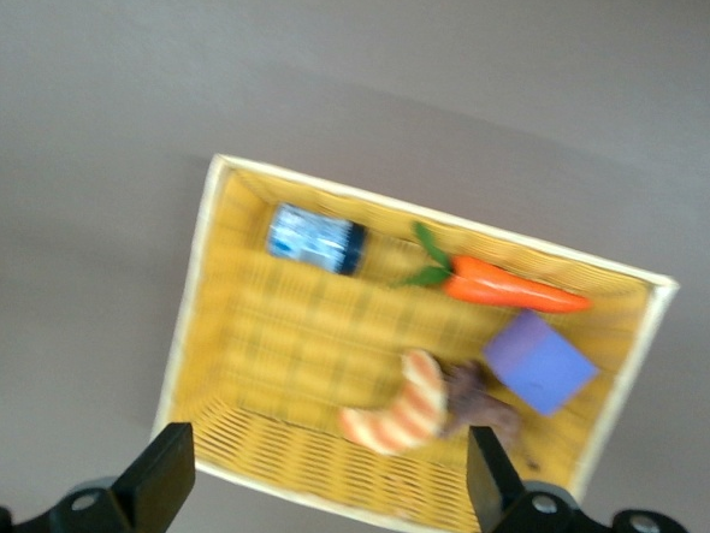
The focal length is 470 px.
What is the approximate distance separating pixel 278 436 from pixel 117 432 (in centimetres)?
17.6

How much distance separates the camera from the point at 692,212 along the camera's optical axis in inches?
16.96

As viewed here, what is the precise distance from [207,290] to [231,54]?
8.32 inches

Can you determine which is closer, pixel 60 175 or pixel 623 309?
pixel 623 309

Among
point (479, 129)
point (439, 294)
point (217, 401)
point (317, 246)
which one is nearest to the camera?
point (317, 246)

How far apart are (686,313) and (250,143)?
0.455 meters

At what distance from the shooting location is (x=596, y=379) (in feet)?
1.389

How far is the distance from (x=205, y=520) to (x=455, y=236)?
1.358 feet

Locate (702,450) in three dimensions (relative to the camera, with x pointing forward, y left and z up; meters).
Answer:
(0.479, -0.367, -0.195)

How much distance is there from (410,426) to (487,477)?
0.337m

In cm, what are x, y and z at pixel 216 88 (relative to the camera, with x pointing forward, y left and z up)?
(42.3, 12.6, 16.1)

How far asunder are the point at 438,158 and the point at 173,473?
35.9 cm

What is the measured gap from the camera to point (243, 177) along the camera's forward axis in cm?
38.7

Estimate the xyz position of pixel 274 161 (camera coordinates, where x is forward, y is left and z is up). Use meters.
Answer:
(0.434, 0.074, 0.097)

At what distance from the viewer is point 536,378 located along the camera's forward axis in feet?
1.316

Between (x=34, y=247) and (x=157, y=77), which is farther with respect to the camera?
(x=34, y=247)

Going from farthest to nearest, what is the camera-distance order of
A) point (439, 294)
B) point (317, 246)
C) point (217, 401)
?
point (217, 401), point (439, 294), point (317, 246)

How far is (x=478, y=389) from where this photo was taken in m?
0.443

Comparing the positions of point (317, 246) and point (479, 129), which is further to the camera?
point (479, 129)

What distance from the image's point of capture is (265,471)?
441 mm

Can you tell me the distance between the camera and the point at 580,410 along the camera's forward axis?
43.0 cm

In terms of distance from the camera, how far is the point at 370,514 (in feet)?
1.427

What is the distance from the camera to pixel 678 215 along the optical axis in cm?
43.2
